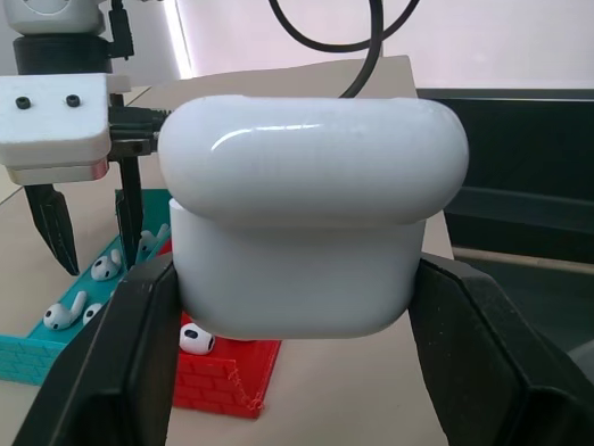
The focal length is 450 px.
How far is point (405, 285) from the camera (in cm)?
8.7
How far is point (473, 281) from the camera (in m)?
0.077
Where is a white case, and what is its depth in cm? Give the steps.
Pixel: (311, 223)
Edges: (171, 216), (426, 220)
Span in pixels = √((426 − 171)² + (220 − 216)²) = 255 px
Actual span ≈ 4.5 cm
Distance from the camera = focal length × actual span ÷ span in pixels = 450 × 4.5 ÷ 255 = 7.9 cm
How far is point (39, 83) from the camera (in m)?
0.186
